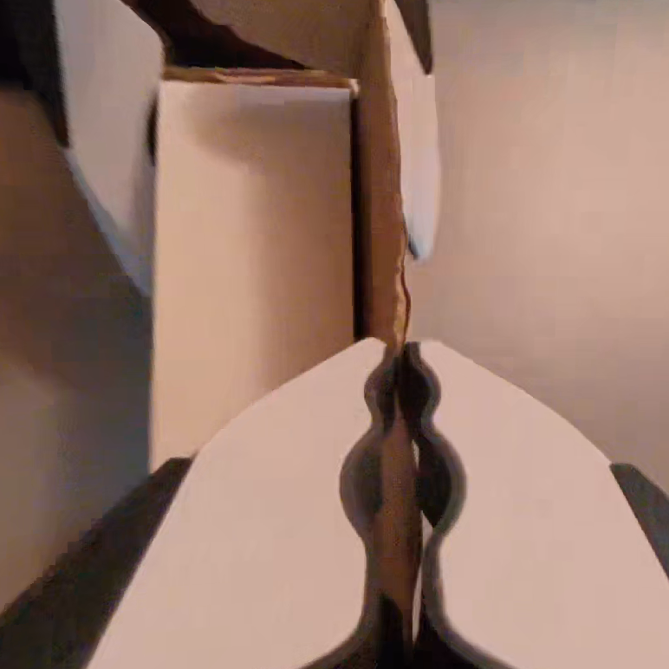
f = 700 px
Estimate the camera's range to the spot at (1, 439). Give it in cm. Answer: 28.1
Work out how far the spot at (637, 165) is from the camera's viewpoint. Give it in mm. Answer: 306
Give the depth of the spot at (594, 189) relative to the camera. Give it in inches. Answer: 12.0
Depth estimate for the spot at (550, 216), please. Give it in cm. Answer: 30.1
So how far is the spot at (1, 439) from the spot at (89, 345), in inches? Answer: 1.9
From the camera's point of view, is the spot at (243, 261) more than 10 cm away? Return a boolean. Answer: True
